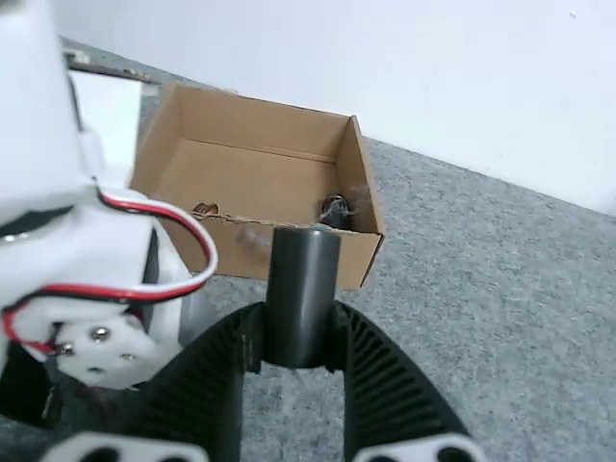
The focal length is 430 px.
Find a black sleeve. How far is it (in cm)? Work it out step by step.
Position in the image: (300, 290)
Opposite edges: (293, 367), (308, 227)
Size in pixels = √((308 - 293)² + (367 - 227)²) = 141 px
Physical size ≈ 3.9 cm
Distance = focal length · physical size / size in pixels = 430 · 3.9 / 141 = 11.9 cm
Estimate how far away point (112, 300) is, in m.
0.10
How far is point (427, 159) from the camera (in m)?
0.45
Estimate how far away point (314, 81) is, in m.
0.44
